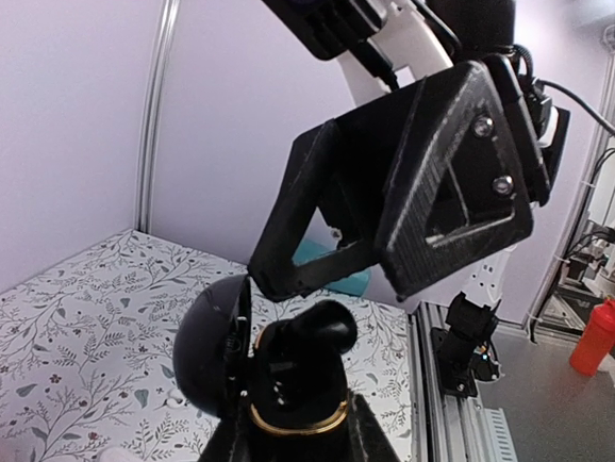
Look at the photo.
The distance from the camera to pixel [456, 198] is 119 mm.
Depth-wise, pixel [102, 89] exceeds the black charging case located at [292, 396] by 549 mm.
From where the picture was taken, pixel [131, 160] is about 804 mm away.
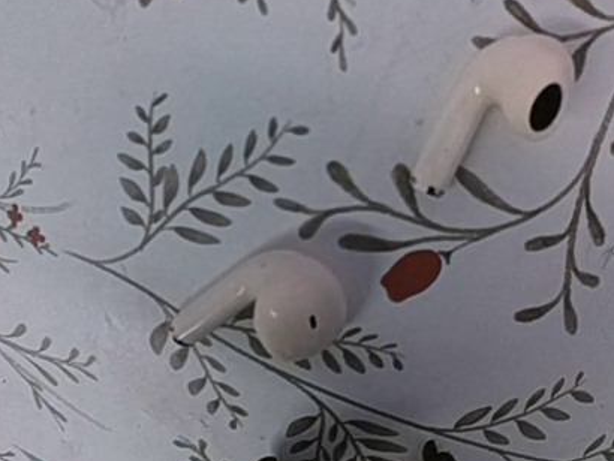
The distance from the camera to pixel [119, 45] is 82 mm.
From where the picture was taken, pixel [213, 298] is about 85 mm away.
